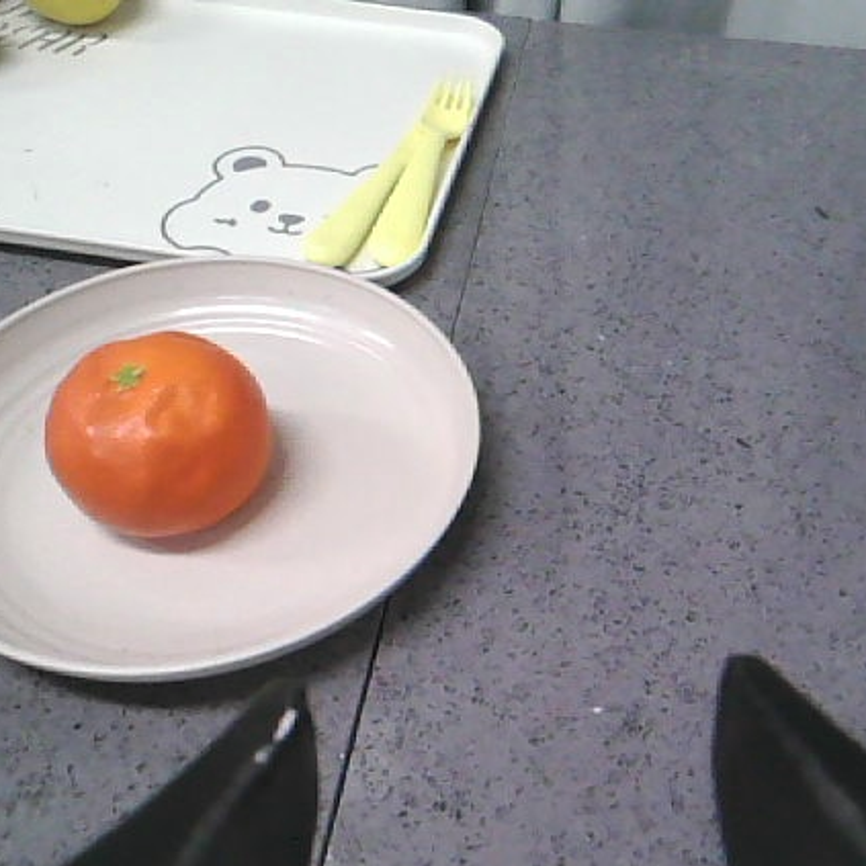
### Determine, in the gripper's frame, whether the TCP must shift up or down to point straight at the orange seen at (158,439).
You'd move down.

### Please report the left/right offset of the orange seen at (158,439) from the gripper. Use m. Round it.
I'd say 0.11 m to the left.

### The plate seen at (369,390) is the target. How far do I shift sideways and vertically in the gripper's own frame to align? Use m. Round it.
Go 0.06 m to the left and 0.04 m down.

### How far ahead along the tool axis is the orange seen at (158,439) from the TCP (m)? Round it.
Roughly 0.21 m.

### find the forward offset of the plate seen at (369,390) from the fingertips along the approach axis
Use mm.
289 mm ahead.

